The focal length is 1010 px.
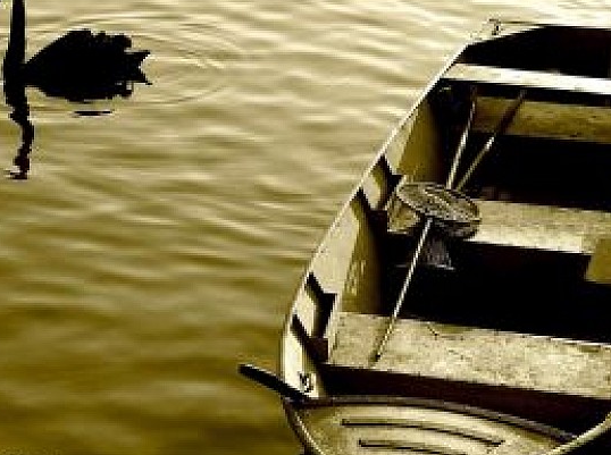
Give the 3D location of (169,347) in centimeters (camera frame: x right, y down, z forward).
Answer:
(-106, 94, 792)

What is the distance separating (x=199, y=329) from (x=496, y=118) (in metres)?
4.04

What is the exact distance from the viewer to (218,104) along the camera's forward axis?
1219 centimetres

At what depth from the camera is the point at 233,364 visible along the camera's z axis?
780 centimetres

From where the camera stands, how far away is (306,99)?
1257cm

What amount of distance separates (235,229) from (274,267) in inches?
30.1

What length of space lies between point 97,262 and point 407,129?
3.08 metres

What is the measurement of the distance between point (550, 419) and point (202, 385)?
8.66ft

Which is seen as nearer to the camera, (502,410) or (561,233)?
(502,410)

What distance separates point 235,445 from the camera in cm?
698

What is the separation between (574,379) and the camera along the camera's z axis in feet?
21.2

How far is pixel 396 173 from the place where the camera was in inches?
353

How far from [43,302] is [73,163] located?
8.66 ft

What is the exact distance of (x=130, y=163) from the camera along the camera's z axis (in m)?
10.7

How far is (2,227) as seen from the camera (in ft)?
30.7

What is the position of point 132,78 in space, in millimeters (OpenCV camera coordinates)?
(-2116, -1817, 12406)

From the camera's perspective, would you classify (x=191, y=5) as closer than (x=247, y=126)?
No

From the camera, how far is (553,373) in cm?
653

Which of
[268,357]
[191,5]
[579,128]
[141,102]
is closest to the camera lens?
[268,357]

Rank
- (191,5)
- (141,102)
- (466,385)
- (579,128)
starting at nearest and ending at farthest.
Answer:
(466,385)
(579,128)
(141,102)
(191,5)

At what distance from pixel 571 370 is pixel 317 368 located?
5.43ft

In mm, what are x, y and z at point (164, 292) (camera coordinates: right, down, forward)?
(-1205, 552, 8636)

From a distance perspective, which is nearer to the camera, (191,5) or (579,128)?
(579,128)
